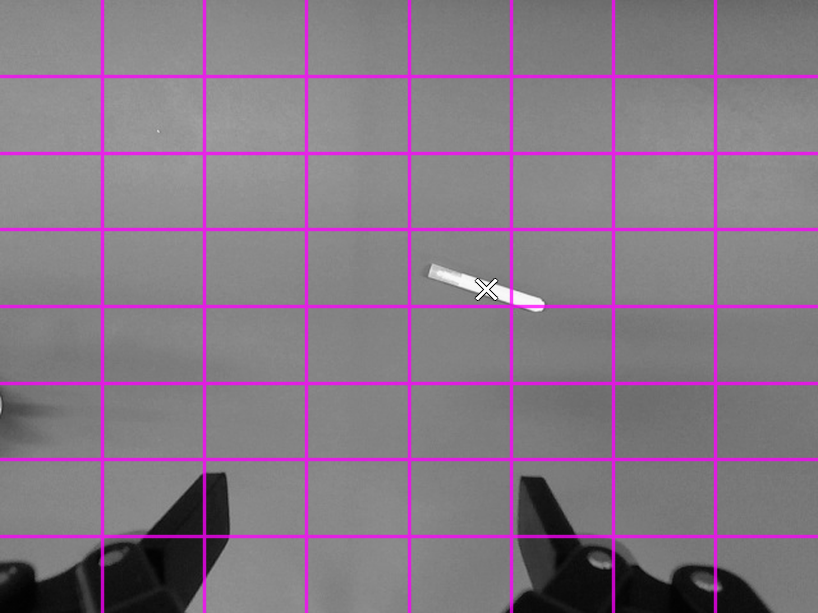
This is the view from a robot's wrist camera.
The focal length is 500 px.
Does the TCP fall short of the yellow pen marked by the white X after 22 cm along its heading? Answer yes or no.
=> yes
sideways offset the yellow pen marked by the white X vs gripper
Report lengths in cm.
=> Probably 9.6 cm to the right.
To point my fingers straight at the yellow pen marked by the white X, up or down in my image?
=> The answer is up.
